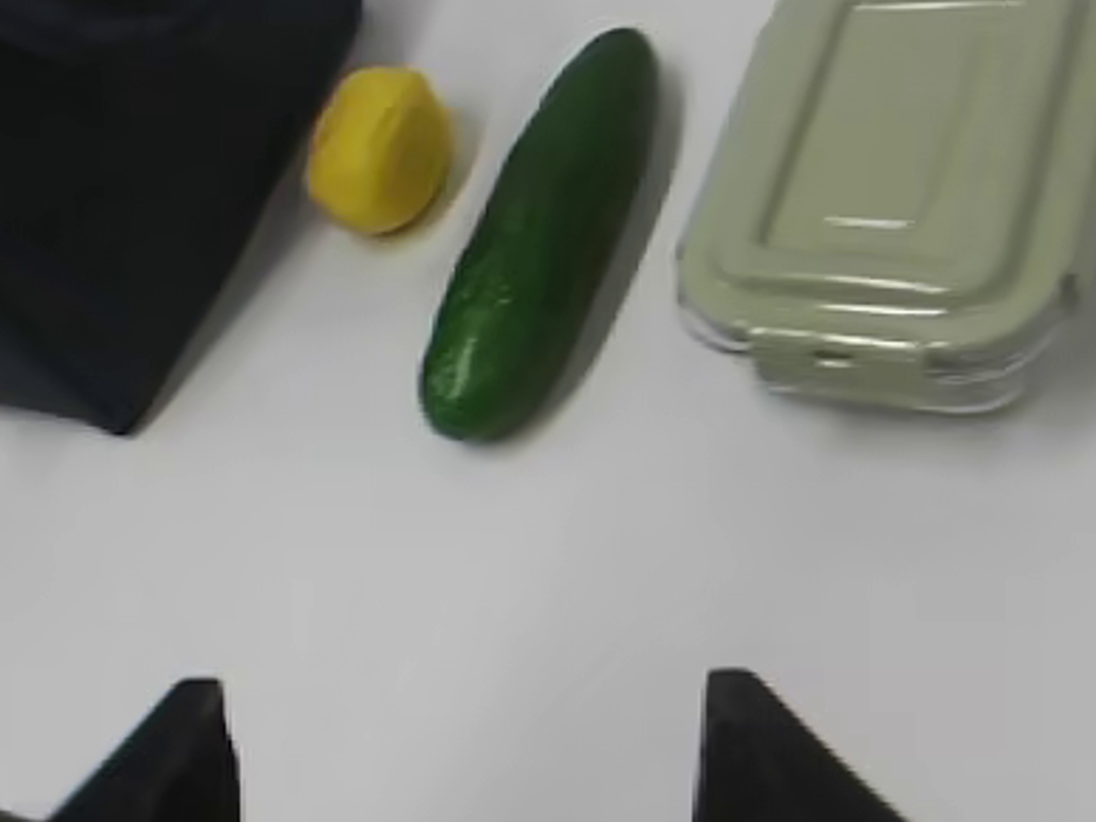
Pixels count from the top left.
Prompt: Splitting the image down the middle and listing items per half, on which half's list, left or right, does the lemon appear?
Response: Left

Prompt: The lemon lands on which side, left or right, if the image is flipped side-to-side?
Response: Right

